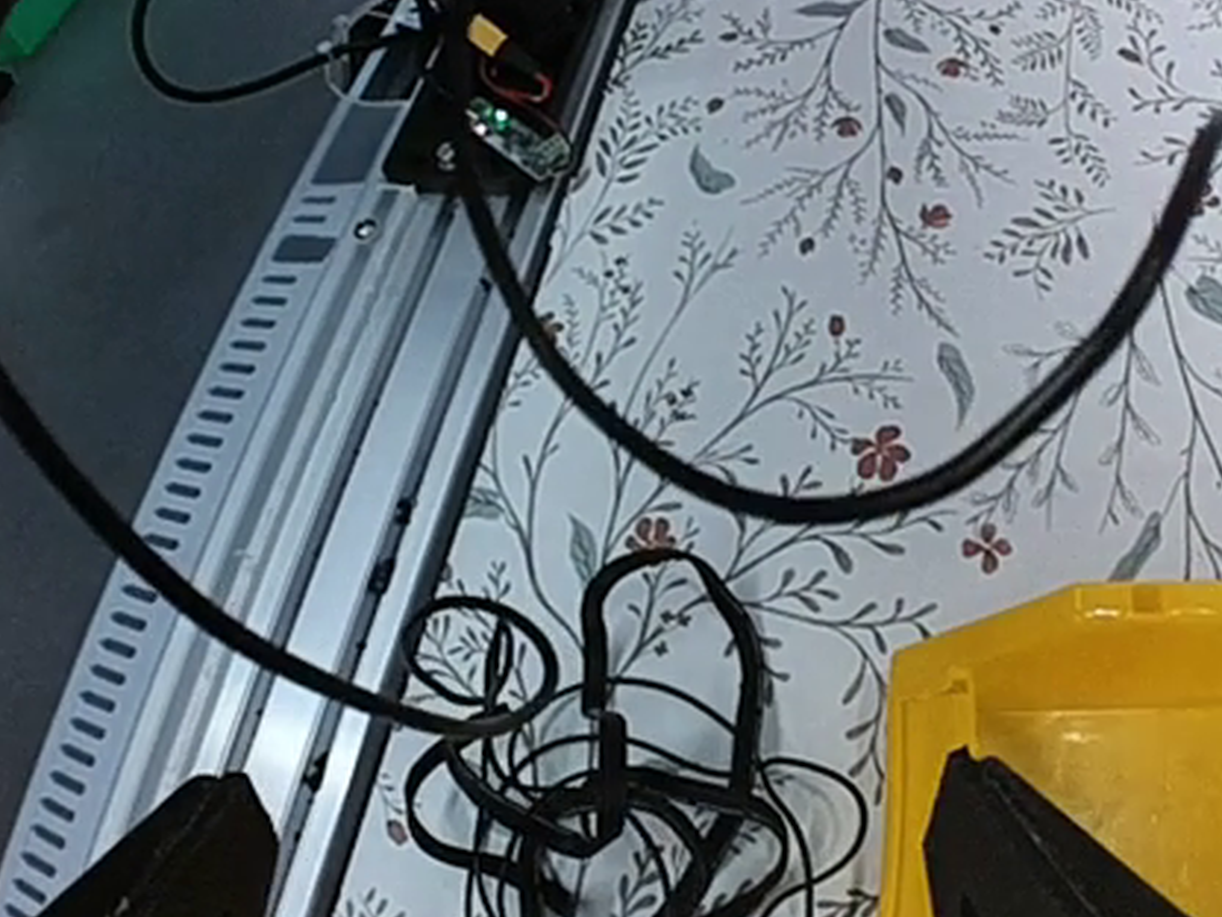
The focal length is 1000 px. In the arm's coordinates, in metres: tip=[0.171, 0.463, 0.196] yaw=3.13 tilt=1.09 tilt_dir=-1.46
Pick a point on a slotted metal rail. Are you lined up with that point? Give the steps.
Slotted metal rail: at (309, 410)
Going straight down, the gripper lands at: (746, 901)
Gap right in the picture ~ -0.149 m
Gap up in the picture ~ 0.179 m
Picture right, in the arm's axes = (cos(yaw), sin(yaw)) = (cos(3.13), sin(3.13)) = (-1.000, 0.012)
Picture up, in the arm's axes = (-sin(yaw), cos(yaw)) = (-0.012, -1.000)
Move = gap right * picture right + gap up * picture up = -0.149 * (-1.000, 0.012) + 0.179 * (-0.012, -1.000) = (0.147, -0.181) m
Goal = tip + move = (0.171, 0.463) + (0.147, -0.181) = (0.318, 0.282) m
Distance to move = sqrt(0.147**2 + (-0.181)**2) = 0.233 m
Lined up (within 0.02 m)? 0.233 >= 0.02, so no
